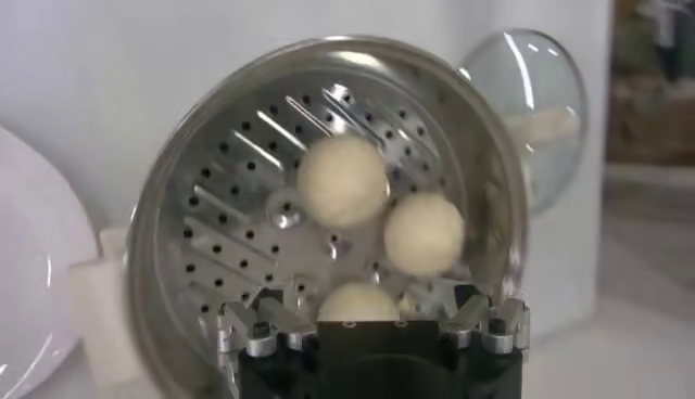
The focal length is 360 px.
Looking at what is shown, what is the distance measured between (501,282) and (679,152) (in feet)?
5.038

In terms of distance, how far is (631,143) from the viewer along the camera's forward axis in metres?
1.460

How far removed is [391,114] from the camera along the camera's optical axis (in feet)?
1.045

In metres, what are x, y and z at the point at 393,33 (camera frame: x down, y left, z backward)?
(-0.227, -0.057, -0.466)

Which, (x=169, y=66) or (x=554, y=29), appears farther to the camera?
(x=554, y=29)

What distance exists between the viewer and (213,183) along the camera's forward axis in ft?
0.886

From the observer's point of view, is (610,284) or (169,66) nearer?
(169,66)

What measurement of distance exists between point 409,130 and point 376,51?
0.106 meters

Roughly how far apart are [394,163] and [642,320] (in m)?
0.730

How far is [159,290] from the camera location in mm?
261

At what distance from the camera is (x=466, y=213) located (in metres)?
0.360

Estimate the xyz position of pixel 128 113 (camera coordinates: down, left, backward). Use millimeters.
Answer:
(-95, 227, -363)

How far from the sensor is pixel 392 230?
0.313 meters

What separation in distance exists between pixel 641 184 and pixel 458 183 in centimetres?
138.0

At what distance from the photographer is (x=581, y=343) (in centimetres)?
66.5

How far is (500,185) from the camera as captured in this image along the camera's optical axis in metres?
0.311

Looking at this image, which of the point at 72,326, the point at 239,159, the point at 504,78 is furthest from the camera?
the point at 504,78

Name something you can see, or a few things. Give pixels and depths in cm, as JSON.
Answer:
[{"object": "steamer", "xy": [217, 218], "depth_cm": 27.6}]
